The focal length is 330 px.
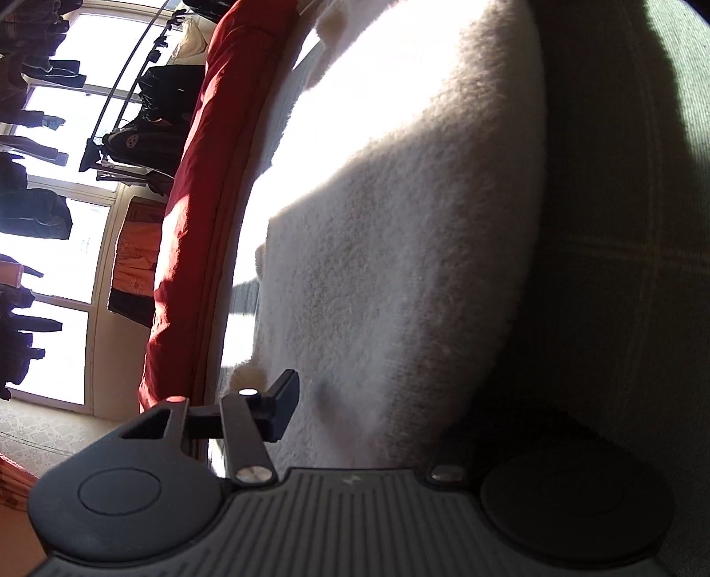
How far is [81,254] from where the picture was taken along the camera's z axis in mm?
1727

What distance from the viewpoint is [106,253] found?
70.81 inches

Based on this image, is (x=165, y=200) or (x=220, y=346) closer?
(x=220, y=346)

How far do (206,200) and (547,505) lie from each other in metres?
0.71

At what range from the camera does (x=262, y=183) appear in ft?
1.58

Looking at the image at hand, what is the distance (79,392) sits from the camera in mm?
1754

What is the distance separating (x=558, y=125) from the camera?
9.9cm

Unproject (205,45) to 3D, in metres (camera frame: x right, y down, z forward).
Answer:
(-1.067, -1.863, 1.702)

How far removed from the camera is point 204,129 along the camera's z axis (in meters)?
0.61

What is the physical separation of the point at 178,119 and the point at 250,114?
1619 mm

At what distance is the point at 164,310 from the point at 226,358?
22.9cm

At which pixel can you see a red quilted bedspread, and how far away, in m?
(191, 213), 0.607 m

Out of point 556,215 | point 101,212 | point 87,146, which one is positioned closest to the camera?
point 556,215

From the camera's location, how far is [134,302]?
1.46 metres

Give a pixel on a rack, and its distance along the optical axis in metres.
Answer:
(90,155), 1.160 metres

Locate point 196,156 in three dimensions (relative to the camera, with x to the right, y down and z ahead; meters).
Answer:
(-0.333, -0.309, 0.608)

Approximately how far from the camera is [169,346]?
0.61 meters

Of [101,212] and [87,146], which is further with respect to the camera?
[101,212]

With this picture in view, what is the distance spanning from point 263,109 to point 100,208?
195.5cm

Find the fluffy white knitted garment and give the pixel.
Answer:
(391, 249)
